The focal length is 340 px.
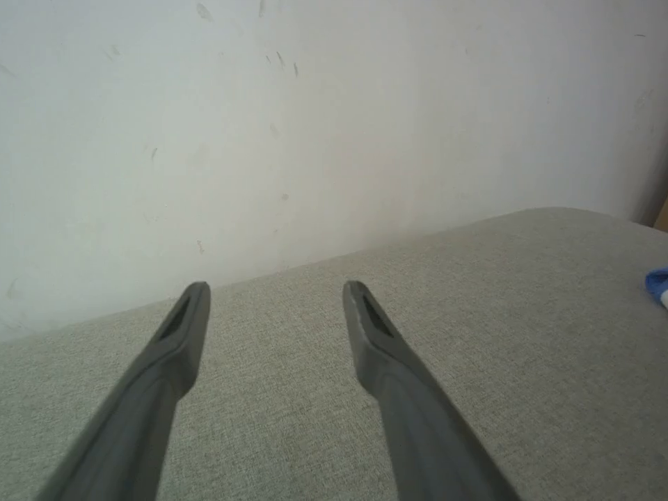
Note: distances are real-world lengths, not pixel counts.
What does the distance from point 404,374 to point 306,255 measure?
44.8 centimetres

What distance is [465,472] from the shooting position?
0.058m

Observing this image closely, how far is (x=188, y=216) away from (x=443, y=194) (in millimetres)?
400

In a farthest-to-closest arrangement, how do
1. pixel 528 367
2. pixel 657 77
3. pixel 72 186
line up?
pixel 657 77
pixel 72 186
pixel 528 367

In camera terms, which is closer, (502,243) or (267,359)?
(267,359)

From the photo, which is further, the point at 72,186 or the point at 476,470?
the point at 72,186

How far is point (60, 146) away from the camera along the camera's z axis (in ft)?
1.060

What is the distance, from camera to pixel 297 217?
1.595ft

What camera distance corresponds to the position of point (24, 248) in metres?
0.348

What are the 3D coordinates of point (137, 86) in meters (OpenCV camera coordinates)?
(-0.205, -0.172, 0.333)

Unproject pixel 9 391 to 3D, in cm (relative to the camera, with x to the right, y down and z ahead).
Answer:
(-23.6, 10.4, 22.1)

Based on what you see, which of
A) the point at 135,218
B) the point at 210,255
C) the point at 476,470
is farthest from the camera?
the point at 210,255

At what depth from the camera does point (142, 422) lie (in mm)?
61

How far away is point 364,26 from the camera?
41.2cm

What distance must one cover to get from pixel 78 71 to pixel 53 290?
25.8 cm

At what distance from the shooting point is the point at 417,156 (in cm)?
53.1

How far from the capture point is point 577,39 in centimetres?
56.8

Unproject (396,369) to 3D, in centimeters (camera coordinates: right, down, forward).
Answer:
(1.3, 2.5, 7.6)

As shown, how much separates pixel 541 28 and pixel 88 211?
67.1 centimetres

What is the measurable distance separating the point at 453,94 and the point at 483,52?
0.068 meters

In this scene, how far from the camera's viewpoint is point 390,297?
1.023ft

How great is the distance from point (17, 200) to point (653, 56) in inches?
40.44

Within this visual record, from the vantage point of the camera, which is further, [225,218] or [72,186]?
[225,218]
